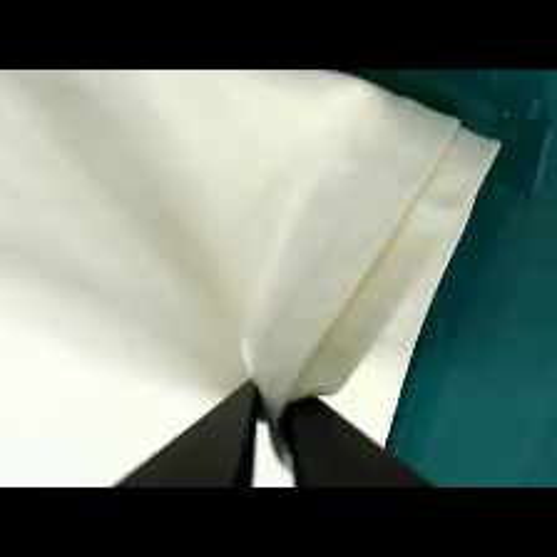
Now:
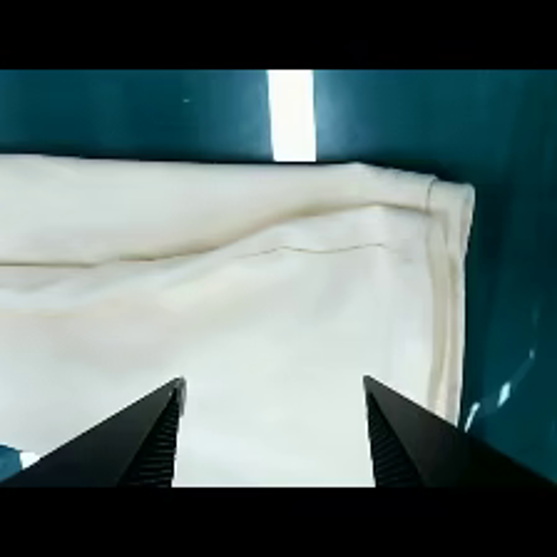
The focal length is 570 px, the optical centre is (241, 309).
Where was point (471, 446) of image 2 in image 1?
on the gripper
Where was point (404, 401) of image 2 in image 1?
on the gripper
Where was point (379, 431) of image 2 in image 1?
on the gripper
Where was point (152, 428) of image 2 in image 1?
on the gripper
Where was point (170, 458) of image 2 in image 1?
on the gripper
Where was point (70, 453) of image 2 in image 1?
on the gripper
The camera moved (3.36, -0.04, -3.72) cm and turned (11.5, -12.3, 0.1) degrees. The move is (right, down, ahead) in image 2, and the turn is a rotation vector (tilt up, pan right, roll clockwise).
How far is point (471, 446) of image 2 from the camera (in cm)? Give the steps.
Same point in image 1: it moves with the camera, so can't triangulate
Depth ~ 12.4 cm
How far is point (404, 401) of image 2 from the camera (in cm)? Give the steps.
Same point in image 1: it moves with the camera, so can't triangulate
Depth ~ 15.1 cm
